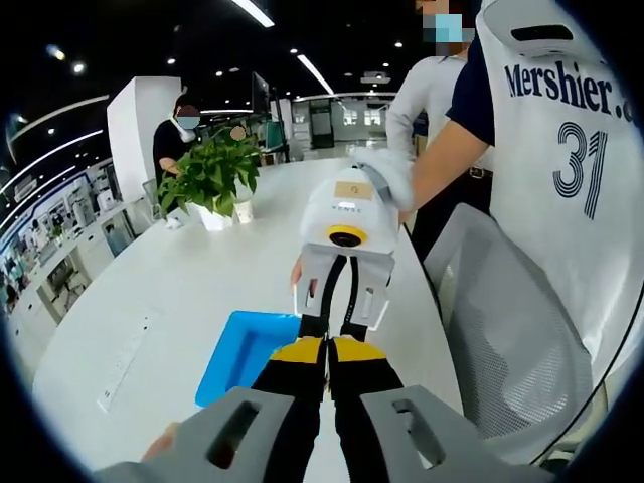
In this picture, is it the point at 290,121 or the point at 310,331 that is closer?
the point at 310,331

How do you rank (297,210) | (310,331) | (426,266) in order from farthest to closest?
(297,210) > (426,266) > (310,331)

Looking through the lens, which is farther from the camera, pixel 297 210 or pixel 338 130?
pixel 338 130

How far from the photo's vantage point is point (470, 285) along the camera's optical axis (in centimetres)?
29.9

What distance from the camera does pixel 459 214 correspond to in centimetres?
35.6

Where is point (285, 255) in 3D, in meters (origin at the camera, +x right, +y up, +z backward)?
(-0.098, -0.030, -0.524)

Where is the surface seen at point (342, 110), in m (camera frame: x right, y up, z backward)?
(0.496, 3.688, -5.059)

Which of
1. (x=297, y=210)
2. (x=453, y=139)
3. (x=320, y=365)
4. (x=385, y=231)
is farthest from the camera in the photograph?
(x=297, y=210)

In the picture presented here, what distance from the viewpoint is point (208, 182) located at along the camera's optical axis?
0.56 meters

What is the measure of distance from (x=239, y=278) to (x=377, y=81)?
602.2 centimetres

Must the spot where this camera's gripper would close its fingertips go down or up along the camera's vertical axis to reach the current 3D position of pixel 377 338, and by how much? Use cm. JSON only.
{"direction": "down", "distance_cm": 9.0}

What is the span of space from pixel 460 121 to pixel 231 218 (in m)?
0.72

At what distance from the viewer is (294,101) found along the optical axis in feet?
16.47

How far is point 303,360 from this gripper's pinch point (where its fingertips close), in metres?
0.03

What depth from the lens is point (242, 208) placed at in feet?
2.25

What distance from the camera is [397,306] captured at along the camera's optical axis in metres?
0.35

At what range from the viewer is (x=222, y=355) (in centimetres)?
24.8

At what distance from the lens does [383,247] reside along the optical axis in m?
0.16

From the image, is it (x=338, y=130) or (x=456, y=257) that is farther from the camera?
(x=338, y=130)

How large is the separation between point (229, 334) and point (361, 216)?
270 mm

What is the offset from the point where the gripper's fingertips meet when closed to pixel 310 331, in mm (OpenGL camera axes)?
(-16, -18, -56)

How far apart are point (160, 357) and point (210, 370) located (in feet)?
0.55

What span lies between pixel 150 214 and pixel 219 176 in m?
2.57

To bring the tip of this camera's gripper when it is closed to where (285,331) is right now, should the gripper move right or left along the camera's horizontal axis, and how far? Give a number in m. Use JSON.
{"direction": "left", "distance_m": 0.064}

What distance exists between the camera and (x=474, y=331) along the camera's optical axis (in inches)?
10.05

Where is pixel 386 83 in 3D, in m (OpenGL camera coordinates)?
(1.676, 4.320, -4.355)

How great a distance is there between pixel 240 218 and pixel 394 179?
2.190ft
